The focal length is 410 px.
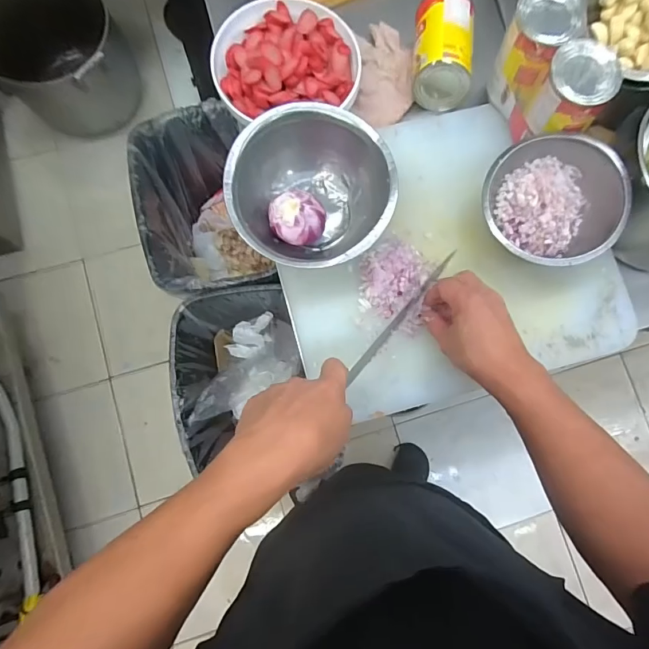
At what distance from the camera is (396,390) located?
0.447 metres

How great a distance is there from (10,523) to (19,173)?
1050 mm

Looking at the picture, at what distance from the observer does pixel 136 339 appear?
1.333m

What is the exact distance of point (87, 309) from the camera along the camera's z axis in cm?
144.5

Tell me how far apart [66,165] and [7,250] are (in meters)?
0.322

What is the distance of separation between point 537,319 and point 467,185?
7.22 inches

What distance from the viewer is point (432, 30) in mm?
509

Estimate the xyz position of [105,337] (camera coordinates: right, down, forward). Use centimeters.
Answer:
(-65.3, 5.1, 135.3)

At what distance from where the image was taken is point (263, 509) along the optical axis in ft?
0.917

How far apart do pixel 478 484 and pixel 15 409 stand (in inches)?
49.98

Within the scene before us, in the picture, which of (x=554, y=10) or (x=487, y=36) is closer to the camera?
(x=554, y=10)

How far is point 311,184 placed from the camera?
513 mm

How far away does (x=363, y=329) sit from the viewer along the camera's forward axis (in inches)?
18.47

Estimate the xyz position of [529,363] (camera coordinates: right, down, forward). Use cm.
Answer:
(18.6, 3.6, 35.0)

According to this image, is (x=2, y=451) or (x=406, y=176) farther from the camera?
(x=2, y=451)

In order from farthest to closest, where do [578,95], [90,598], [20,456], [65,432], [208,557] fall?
[65,432] → [20,456] → [578,95] → [208,557] → [90,598]

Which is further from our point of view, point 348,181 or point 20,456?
point 20,456

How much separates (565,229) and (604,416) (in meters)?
1.117

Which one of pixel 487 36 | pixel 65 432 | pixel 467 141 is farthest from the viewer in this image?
pixel 65 432

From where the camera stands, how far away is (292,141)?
1.539 ft

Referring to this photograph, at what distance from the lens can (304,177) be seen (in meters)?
0.514

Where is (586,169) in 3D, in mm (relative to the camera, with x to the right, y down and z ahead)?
(295, -171, 448)

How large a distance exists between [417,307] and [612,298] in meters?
0.229
